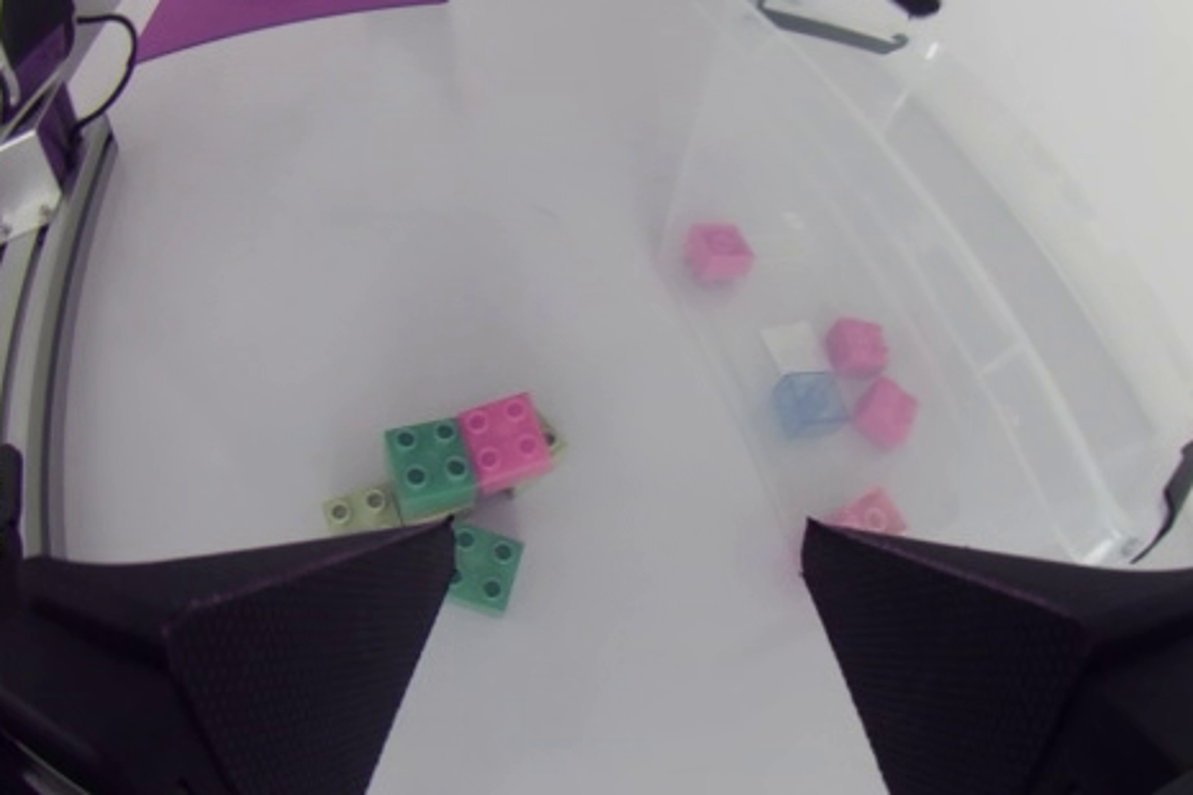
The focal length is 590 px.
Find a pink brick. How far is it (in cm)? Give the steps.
Location: (501, 432)
Edges: (493, 404), (518, 482)
Apparent size = √((518 - 493)² + (482 - 404)²) = 82 px
Actual size ≈ 3.4 cm
Depth = focal length × actual size / apparent size = 590 × 3.4 / 82 = 24.5 cm
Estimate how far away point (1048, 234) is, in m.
0.255
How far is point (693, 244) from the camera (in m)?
0.310
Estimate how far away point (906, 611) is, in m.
0.065
